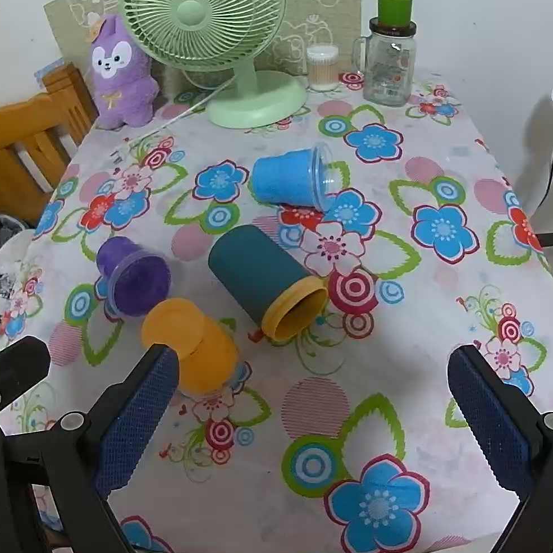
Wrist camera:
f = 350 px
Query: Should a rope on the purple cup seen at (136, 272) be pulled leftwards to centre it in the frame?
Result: No.
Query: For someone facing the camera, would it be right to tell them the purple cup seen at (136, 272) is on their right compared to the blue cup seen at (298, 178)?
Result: Yes.
